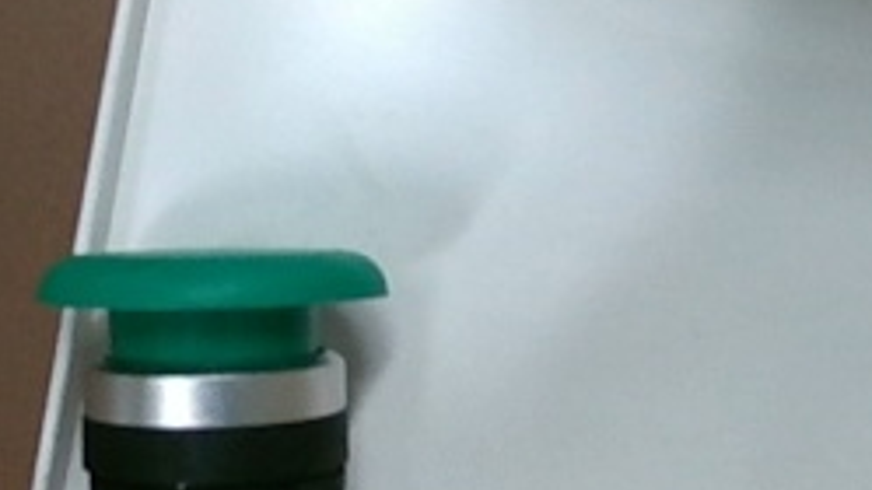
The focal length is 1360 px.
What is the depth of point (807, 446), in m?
0.178
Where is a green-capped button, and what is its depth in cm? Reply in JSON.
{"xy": [187, 309], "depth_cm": 14.2}
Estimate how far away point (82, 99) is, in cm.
26.1
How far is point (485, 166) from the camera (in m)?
0.183
